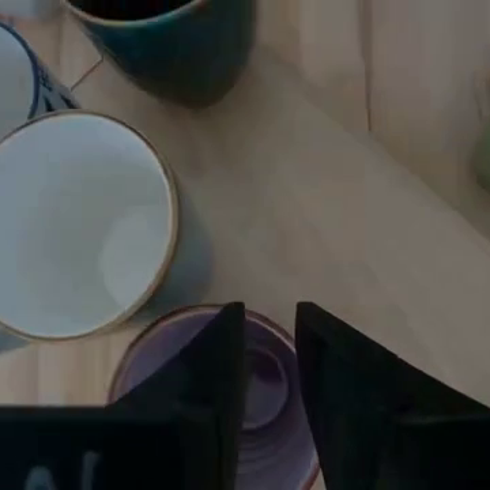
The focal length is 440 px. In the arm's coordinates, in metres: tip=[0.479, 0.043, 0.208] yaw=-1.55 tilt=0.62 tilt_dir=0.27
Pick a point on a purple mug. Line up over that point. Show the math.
Purple mug: pixel (278, 463)
Spot straight below the gripper: (303, 347)
Error right in the picture ≈ -0.008 m
Error up in the picture ≈ -0.049 m
Picture right, in the arm's axes = (cos(yaw), sin(yaw)) = (cos(-1.55), sin(-1.55)) = (0.021, -1.000)
Picture up, in the arm's axes = (-sin(yaw), cos(yaw)) = (1.000, 0.021)
Move = error right × picture right + error up × picture up = -0.008 × (0.021, -1.000) + (-0.049) × (1.000, 0.021) = (-0.049, 0.007) m
Target = tip + move = (0.479, 0.043) + (-0.049, 0.007) = (0.430, 0.050) m
Distance to move = √((-0.049)² + 0.007²) = 0.049 m
Lined up to begin with (within 0.02 m)? 0.049 ≥ 0.02, so no
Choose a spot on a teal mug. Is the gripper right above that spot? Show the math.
Teal mug: pixel (177, 42)
Spot straight below the gripper: (303, 347)
Error right in the picture ≈ -0.049 m
Error up in the picture ≈ 0.138 m
Picture right, in the arm's axes = (cos(yaw), sin(yaw)) = (cos(-1.55), sin(-1.55)) = (0.021, -1.000)
Picture up, in the arm's axes = (-sin(yaw), cos(yaw)) = (1.000, 0.021)
Move = error right × picture right + error up × picture up = -0.049 × (0.021, -1.000) + 0.138 × (1.000, 0.021) = (0.137, 0.052) m
Target = tip + move = (0.479, 0.043) + (0.137, 0.052) = (0.616, 0.095) m
Distance to move = √(0.137² + 0.052²) = 0.147 m
Lined up (within 0.02 m)? 0.147 ≥ 0.02, so no
